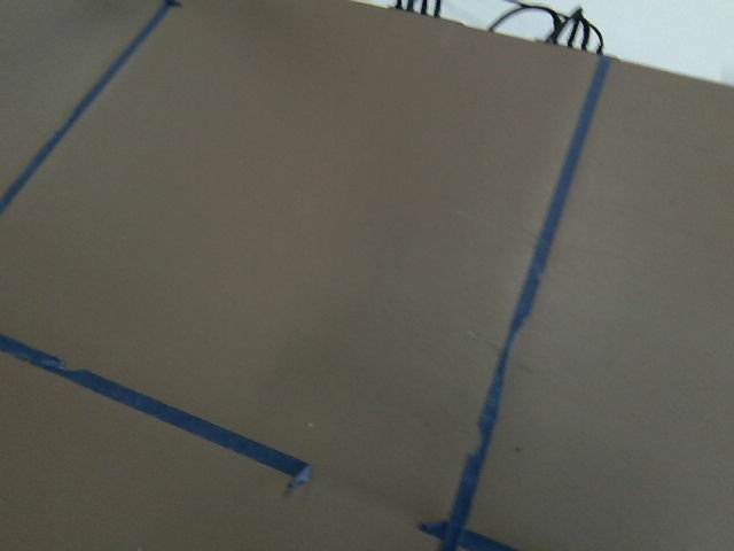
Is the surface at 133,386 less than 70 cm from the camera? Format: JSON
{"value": true}

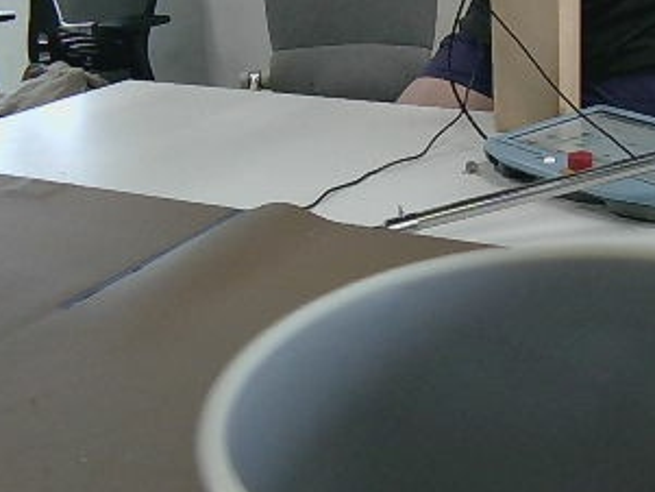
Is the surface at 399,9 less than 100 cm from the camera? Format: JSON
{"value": false}

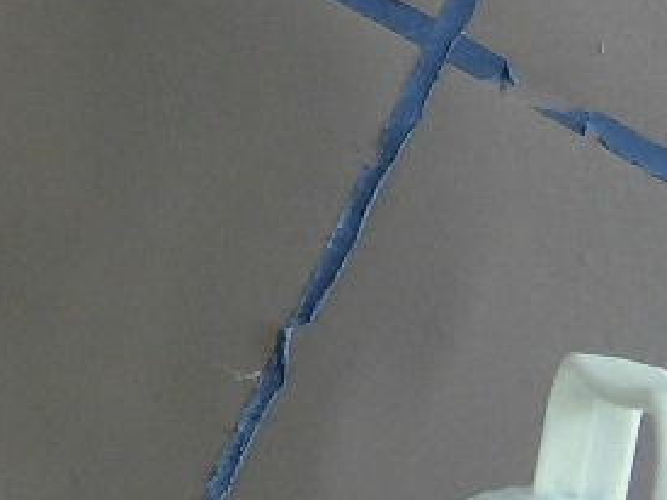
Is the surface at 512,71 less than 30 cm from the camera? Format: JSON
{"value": false}

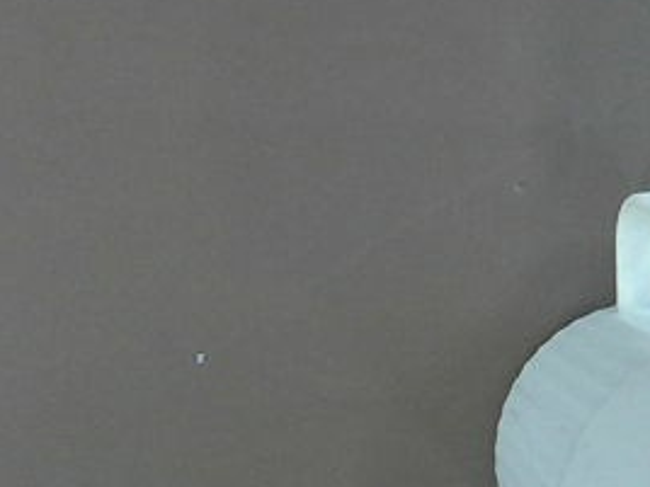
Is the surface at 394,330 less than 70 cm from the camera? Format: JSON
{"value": true}

